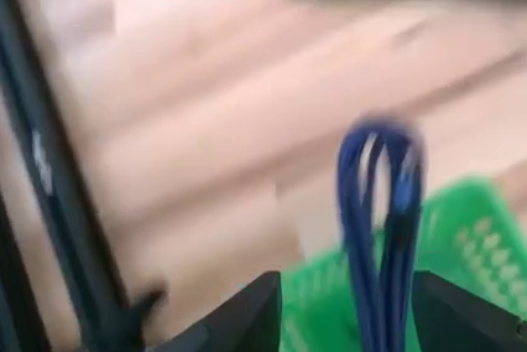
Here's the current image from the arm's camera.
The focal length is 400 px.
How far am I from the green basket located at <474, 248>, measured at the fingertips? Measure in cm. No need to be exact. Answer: 10
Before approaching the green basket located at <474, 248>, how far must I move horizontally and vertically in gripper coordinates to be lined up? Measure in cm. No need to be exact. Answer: right by 6; down by 2
